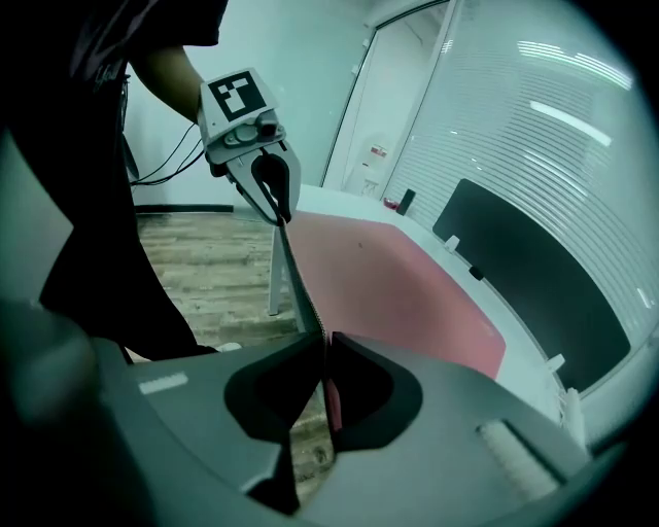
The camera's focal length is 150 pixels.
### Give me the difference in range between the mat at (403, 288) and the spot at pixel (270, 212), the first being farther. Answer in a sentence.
The depth of the mat at (403, 288) exceeds that of the spot at pixel (270, 212) by 3.7 cm.

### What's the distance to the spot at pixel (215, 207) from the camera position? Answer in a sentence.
The spot at pixel (215, 207) sits 149.4 cm from the camera.

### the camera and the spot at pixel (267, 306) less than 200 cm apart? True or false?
True.

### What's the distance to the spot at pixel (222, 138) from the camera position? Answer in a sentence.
The distance from the camera to the spot at pixel (222, 138) is 13.8 cm.

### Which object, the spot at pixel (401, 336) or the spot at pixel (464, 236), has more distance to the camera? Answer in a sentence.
Checking the spot at pixel (401, 336) against the spot at pixel (464, 236), the farther from the camera turns out to be the spot at pixel (464, 236).

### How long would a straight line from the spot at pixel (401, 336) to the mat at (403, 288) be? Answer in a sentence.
The distance from the spot at pixel (401, 336) to the mat at (403, 288) is 8.7 cm.

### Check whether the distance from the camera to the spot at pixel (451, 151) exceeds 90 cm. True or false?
False.

